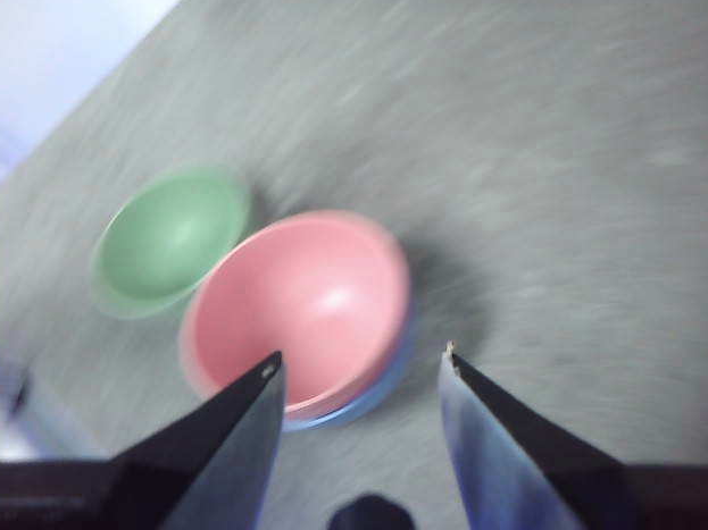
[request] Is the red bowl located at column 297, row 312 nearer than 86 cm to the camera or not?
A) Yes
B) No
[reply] A
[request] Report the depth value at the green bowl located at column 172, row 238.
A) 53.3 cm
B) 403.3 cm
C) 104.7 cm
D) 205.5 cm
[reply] A
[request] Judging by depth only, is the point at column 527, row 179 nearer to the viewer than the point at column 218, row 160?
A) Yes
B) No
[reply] A
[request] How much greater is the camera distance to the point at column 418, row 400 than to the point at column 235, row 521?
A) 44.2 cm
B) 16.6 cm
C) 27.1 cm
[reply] C
